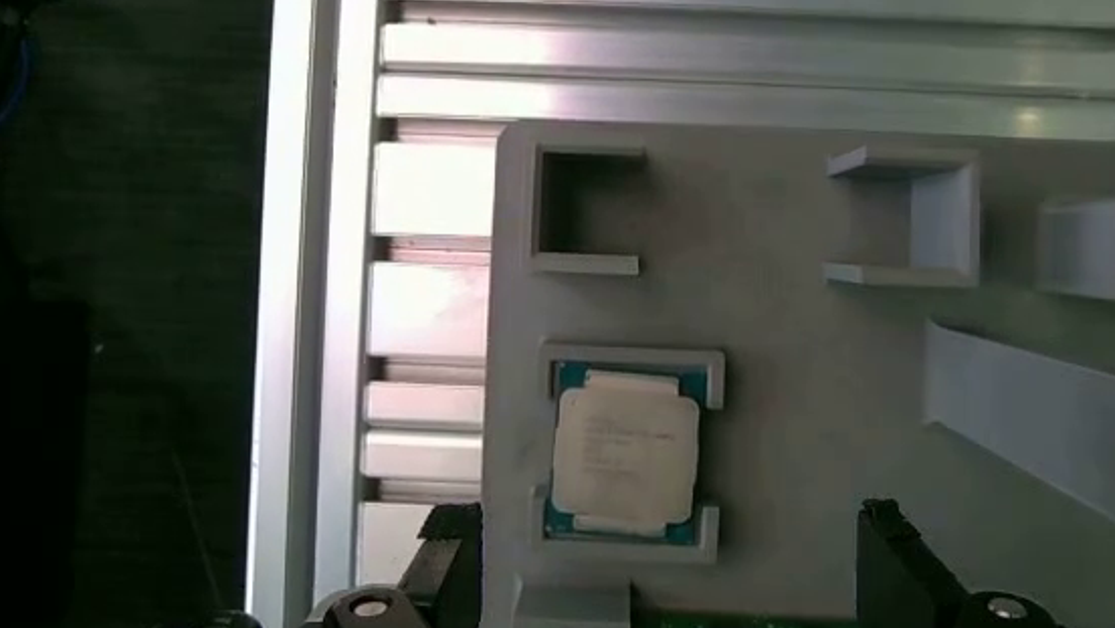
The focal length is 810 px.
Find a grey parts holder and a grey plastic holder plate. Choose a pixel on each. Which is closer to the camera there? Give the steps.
Grey parts holder: pixel (1083, 251), depth: about 23.6 cm
Grey plastic holder plate: pixel (734, 217), depth: about 26.0 cm
Comparison: 23.6 < 26.0
Answer: grey parts holder
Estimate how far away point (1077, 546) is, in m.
0.257
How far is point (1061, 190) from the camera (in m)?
0.260
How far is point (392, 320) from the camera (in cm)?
26.7
